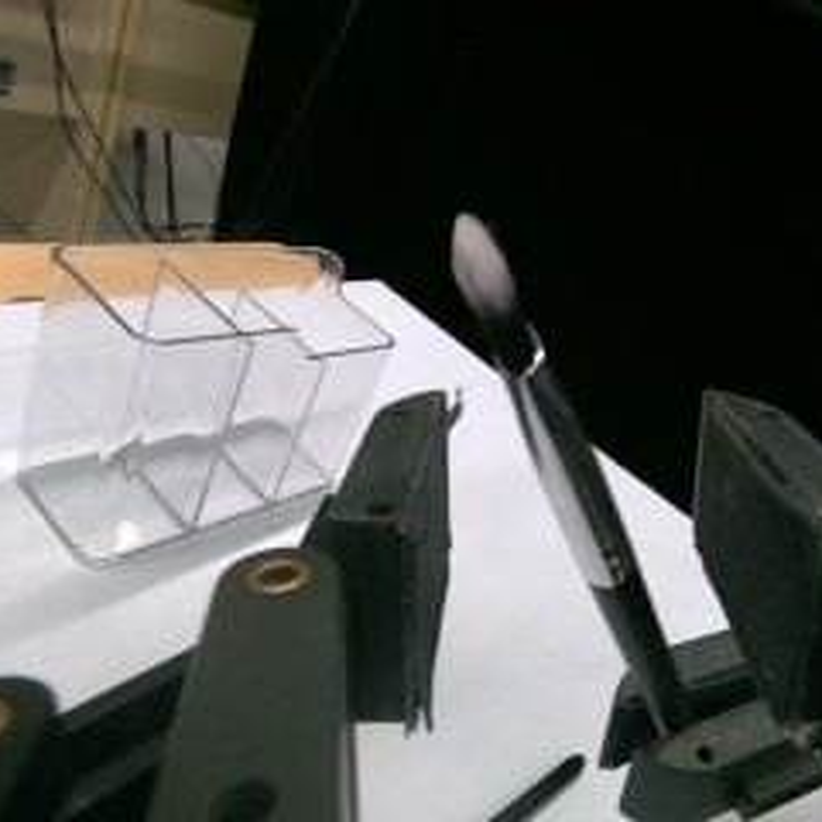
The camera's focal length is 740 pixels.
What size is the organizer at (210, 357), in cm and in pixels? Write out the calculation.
Real span ≈ 13.1 cm
Edge pixels: (29, 404), (364, 404)
Apparent span = 364 − 29 = 335 px
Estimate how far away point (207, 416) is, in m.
0.267
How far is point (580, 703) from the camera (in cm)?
31.8
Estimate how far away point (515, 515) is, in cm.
41.7
